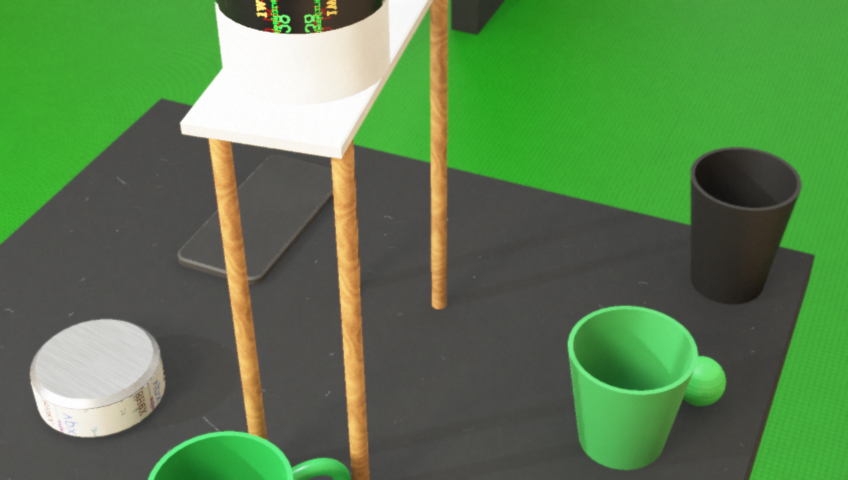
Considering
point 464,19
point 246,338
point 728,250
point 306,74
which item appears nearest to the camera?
point 306,74

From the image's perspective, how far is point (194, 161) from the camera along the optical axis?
1.090 m

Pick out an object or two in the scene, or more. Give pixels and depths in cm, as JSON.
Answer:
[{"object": "ball", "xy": [705, 383], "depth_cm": 83.8}]

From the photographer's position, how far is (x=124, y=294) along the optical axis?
3.132 feet

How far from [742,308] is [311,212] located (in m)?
0.341

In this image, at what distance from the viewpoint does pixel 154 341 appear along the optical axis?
867 mm

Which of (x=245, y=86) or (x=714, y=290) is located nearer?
(x=245, y=86)

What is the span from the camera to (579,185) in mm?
2475

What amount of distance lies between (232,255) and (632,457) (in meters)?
0.289

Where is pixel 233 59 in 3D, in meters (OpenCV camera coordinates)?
(-0.096, -0.091, 0.642)

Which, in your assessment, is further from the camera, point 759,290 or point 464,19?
point 464,19

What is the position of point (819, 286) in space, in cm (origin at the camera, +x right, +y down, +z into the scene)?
(69.1, 8.1, 223.4)

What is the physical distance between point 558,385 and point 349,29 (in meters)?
0.349

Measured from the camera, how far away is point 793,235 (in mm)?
2347

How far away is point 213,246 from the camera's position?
98.6cm

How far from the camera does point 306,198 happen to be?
3.390ft

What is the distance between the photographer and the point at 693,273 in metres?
0.948

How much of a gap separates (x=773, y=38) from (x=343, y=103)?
2.456 metres
